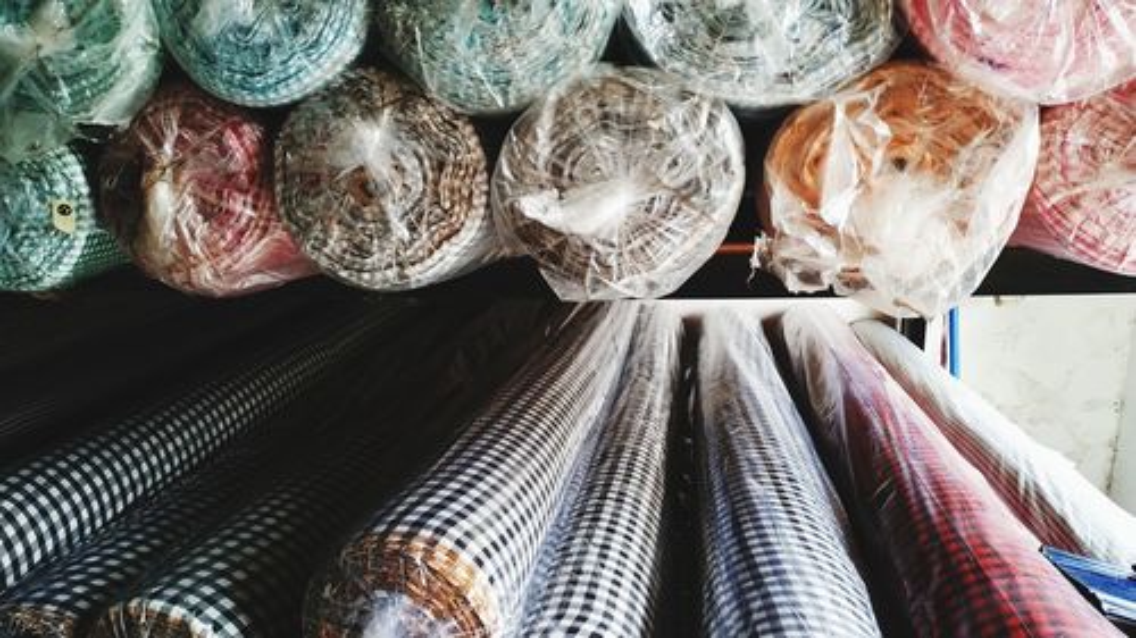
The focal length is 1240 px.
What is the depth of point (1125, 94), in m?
1.842
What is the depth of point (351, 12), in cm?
187.7
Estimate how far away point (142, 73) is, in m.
1.954
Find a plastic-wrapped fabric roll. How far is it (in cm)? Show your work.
Pixel: (925, 500)
Edge pixels: (782, 319), (1032, 634)
Span in pixels = √((1032 − 782)² + (634 − 319)²) = 402 px
Actual span ≈ 75.0 cm
Depth = focal length × actual span ÷ span in pixels = 1240 × 75.0 ÷ 402 = 231.3 cm
